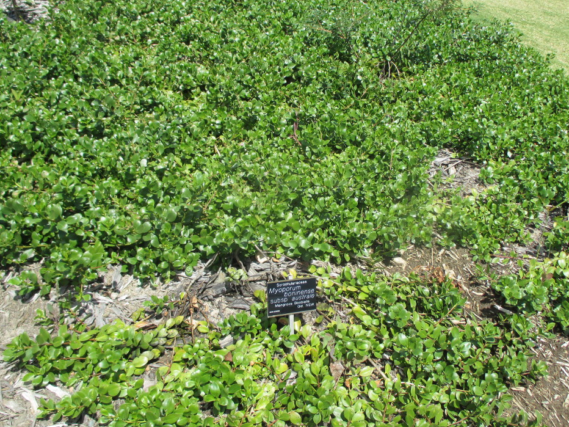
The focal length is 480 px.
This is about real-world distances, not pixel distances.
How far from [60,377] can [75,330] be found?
24 centimetres

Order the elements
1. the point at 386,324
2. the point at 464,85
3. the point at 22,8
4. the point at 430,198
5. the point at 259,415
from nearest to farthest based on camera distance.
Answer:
the point at 259,415, the point at 386,324, the point at 430,198, the point at 464,85, the point at 22,8

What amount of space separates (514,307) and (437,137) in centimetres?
163

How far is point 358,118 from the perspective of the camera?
4.01m

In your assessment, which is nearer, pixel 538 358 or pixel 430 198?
pixel 538 358

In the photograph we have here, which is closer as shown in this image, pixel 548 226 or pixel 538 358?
pixel 538 358

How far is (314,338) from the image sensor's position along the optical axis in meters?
2.43

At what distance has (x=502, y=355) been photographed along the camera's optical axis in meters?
2.47

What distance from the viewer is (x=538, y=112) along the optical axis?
438 cm

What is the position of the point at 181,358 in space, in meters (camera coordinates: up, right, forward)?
(-0.69, -0.49, 2.36)

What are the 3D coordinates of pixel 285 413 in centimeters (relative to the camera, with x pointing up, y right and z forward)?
(-89, 1, 217)

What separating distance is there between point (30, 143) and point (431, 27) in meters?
4.89

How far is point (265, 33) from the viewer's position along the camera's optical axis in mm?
5278

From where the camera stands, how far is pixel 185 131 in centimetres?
369

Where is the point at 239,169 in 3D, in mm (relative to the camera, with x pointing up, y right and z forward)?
(299, -305, 3265)

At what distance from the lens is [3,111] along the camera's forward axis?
11.7ft

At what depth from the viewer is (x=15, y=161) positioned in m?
3.28

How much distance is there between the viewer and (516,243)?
323 cm

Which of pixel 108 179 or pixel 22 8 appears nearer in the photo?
pixel 108 179

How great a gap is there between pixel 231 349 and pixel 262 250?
605mm

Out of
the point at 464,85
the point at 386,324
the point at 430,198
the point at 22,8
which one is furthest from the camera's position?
the point at 22,8

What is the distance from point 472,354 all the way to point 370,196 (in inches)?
45.3

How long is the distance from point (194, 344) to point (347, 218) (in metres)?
1.17
